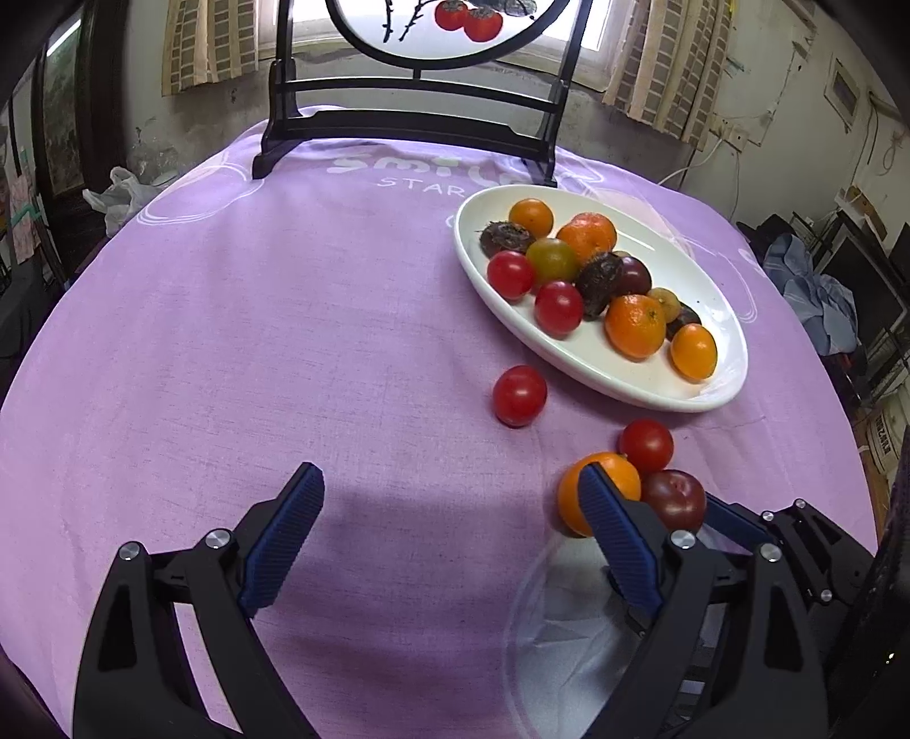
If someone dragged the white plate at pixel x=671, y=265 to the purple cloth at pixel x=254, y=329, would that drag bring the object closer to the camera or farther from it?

closer

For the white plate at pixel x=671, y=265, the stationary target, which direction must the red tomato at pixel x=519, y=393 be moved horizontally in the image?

right

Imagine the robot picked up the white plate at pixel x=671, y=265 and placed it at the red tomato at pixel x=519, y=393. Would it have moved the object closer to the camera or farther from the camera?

closer

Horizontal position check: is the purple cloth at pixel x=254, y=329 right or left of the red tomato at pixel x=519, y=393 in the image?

left

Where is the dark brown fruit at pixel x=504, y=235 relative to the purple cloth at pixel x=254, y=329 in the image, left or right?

right

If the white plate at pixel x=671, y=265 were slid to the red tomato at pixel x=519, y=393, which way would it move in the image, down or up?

down

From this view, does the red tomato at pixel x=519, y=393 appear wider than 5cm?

no

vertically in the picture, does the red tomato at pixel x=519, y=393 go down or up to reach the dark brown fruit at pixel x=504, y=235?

up

